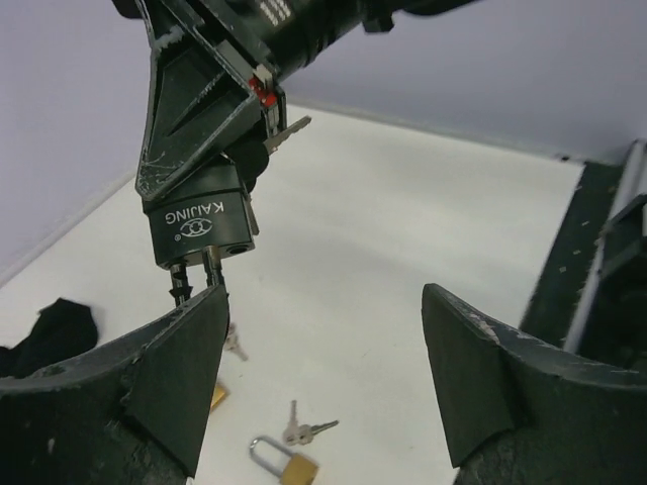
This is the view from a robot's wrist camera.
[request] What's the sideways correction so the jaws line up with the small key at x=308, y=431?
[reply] left by 19 mm
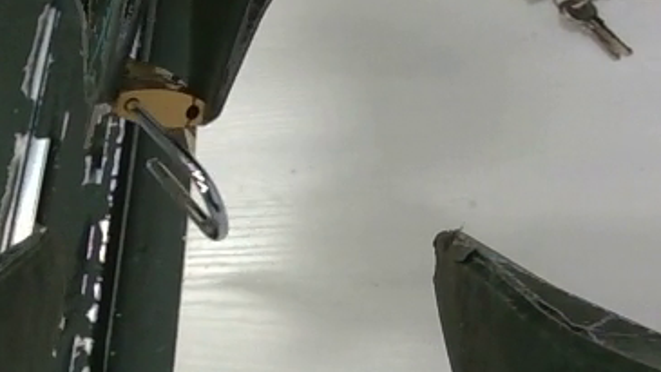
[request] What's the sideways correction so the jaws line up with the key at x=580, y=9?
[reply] right by 178 mm
